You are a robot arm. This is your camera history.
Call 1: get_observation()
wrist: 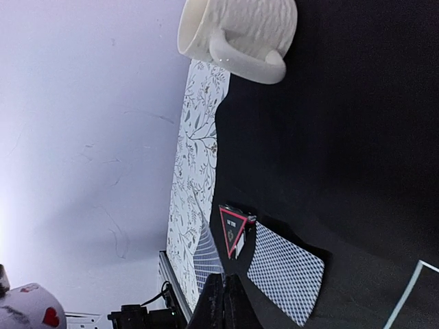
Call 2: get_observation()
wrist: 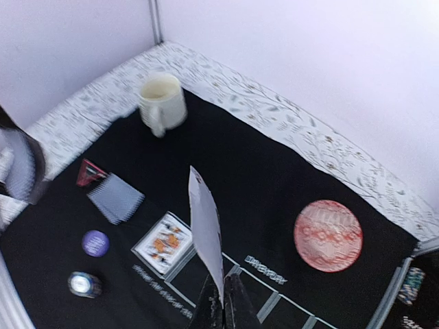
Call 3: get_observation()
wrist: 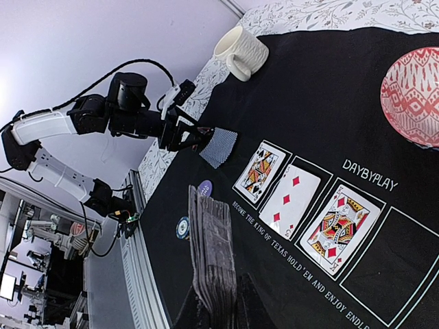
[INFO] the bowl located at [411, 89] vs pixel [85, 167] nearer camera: The bowl located at [411, 89].
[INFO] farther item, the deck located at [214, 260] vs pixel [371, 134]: Pixel [371, 134].
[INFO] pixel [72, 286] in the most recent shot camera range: 284.1 cm.
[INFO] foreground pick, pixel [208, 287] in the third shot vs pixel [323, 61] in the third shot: Pixel [208, 287] in the third shot.
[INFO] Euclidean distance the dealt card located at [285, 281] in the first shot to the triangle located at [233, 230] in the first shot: 8.6 cm.
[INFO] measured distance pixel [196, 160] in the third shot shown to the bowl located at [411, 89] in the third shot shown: 42.1 cm.
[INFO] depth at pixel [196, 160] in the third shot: 50.9 cm.
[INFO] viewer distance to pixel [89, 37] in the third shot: 60.4 cm.
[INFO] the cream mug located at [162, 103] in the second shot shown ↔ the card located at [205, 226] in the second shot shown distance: 38.5 cm.
